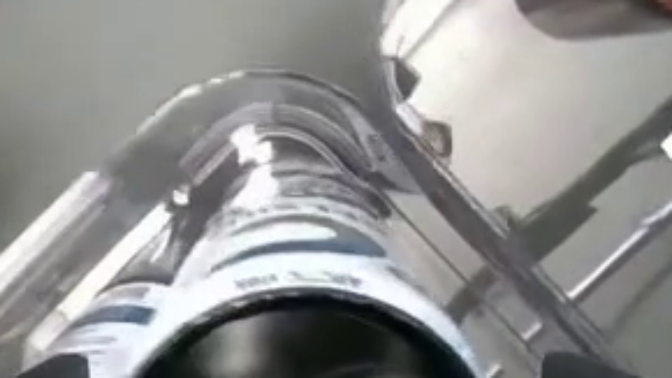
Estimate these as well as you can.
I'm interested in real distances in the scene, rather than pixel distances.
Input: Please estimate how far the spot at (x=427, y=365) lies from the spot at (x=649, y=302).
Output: 7.7 inches
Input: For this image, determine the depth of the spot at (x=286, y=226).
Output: 4.9 inches
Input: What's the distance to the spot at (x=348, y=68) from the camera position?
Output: 10.0 inches
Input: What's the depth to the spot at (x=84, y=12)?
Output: 9.7 inches
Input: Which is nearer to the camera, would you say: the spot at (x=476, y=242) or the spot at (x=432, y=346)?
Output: the spot at (x=432, y=346)
